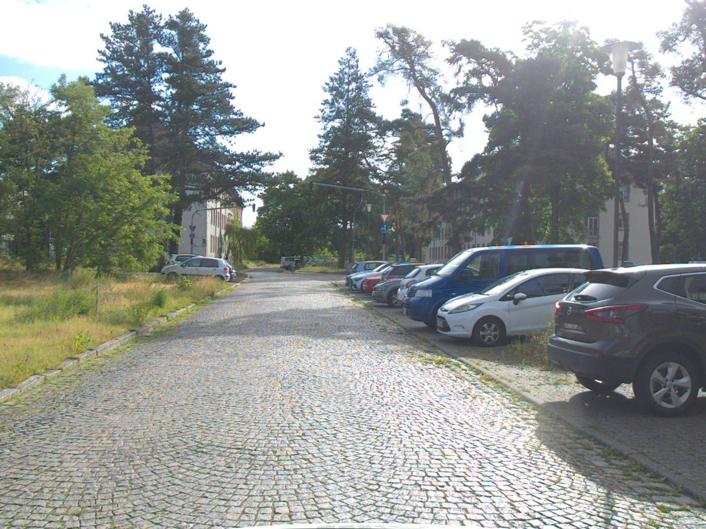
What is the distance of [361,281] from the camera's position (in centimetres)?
3492

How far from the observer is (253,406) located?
24.0ft

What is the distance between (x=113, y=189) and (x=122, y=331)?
22.7 metres

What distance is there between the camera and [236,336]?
14154mm

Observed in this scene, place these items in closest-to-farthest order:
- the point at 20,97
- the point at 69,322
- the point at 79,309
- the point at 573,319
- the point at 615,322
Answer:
the point at 615,322, the point at 573,319, the point at 69,322, the point at 79,309, the point at 20,97

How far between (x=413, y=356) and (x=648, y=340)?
4979mm

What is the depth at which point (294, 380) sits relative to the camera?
9025mm

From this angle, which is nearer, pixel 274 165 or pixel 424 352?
pixel 424 352

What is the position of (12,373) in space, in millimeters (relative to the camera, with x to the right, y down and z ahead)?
(-4226, 1293, 8741)

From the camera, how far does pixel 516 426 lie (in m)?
7.24

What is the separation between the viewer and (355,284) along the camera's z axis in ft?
115

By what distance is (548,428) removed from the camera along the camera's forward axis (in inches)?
284

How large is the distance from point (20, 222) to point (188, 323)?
2028cm

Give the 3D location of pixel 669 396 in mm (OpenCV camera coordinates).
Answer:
(3422, 1358, 7815)

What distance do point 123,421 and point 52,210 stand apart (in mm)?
30016

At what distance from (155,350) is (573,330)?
7.24m

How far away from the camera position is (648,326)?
25.4 feet

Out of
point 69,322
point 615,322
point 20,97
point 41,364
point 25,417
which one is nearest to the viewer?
point 25,417

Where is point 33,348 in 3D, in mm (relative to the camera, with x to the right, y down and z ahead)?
(-4701, 1181, 10381)

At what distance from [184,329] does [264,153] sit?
45.6m

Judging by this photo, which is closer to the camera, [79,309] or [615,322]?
[615,322]

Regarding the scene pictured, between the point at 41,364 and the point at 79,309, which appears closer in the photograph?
the point at 41,364

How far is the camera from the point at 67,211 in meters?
34.3
